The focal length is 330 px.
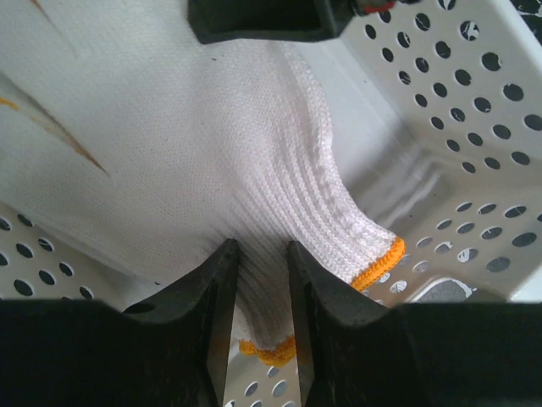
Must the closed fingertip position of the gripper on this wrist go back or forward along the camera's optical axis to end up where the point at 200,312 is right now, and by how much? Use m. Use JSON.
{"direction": "back", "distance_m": 0.077}

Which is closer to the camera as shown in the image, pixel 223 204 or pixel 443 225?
pixel 223 204

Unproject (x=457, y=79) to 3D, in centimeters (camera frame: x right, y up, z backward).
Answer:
(8.7, 5.7, -14.8)

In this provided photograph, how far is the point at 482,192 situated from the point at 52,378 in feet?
0.621

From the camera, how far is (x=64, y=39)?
0.433 feet

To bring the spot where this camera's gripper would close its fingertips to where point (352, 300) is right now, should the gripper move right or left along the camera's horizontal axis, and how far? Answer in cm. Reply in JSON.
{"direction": "right", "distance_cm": 2.2}

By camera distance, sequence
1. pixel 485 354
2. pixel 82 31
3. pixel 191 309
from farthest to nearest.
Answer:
pixel 82 31
pixel 191 309
pixel 485 354

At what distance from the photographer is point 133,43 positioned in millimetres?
133

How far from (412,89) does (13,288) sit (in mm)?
201

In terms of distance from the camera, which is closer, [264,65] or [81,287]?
[264,65]

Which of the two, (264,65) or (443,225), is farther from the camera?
(443,225)

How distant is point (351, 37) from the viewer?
0.185m

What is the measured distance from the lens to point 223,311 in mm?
100

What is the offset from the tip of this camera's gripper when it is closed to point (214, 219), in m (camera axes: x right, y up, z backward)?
(-0.020, 0.013, 0.010)

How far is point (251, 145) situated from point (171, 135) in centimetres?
3.4

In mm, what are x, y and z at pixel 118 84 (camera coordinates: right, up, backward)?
(-60, 50, -135)

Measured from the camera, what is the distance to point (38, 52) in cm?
13.2

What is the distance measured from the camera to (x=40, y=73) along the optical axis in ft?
0.434

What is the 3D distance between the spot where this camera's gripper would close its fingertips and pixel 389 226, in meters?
0.085

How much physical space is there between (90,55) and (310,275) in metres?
0.122

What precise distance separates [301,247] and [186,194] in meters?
0.053

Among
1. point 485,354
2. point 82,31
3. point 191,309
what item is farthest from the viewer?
point 82,31

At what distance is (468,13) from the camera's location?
0.413 feet

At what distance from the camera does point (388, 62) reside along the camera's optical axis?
0.577 ft

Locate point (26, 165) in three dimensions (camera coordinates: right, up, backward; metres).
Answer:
(-0.095, 0.016, -0.131)

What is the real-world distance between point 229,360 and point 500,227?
14.9 cm

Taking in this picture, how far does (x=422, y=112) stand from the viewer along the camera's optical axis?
0.588ft
